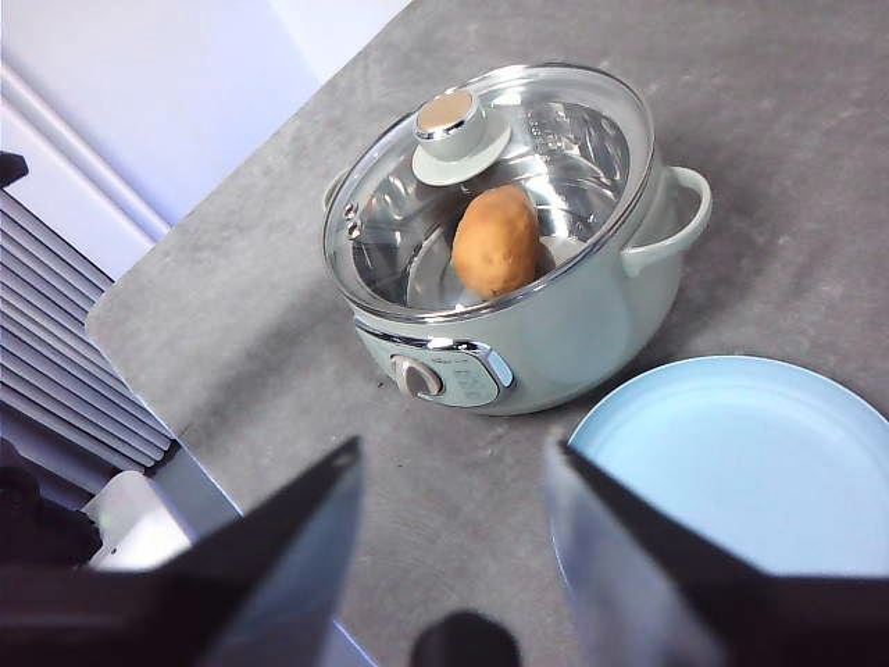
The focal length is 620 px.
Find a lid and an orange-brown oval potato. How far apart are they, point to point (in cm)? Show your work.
Lid: at (557, 131), depth ≈ 47.4 cm
Orange-brown oval potato: at (495, 250), depth ≈ 43.7 cm
Offset across the image ≈ 10.7 cm
Depth offset = 47.4 − 43.7 = 3.7 cm
Total distance = √(offset across the image² + depth offset²) = √(10.7² + 3.7²) = 11.3 cm
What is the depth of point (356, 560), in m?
0.45
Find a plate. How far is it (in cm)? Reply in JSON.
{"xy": [752, 450], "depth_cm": 38.4}
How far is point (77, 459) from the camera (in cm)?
151.3
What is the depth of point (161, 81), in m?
1.35
